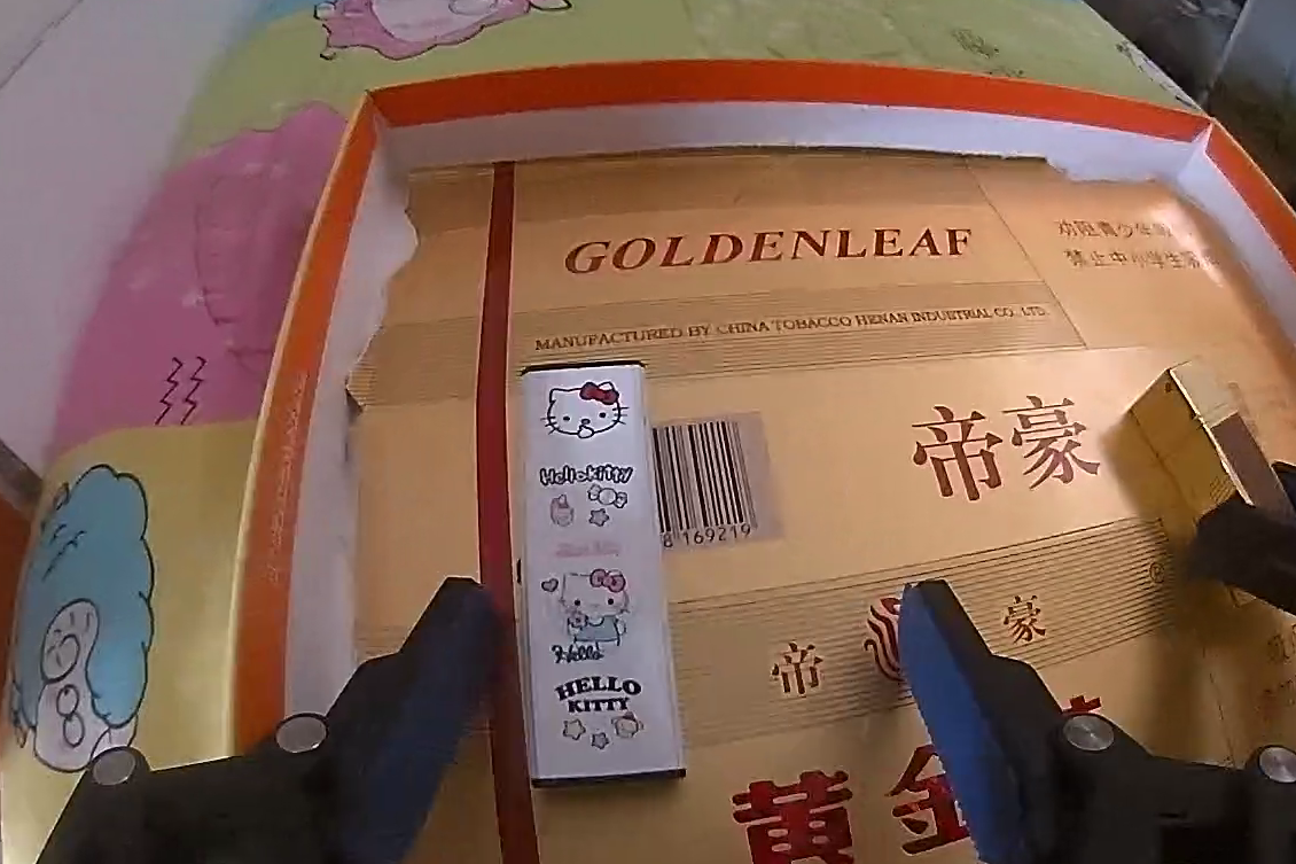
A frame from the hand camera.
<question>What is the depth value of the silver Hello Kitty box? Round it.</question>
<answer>11 cm.</answer>
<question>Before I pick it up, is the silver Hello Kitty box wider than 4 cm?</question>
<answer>No.</answer>
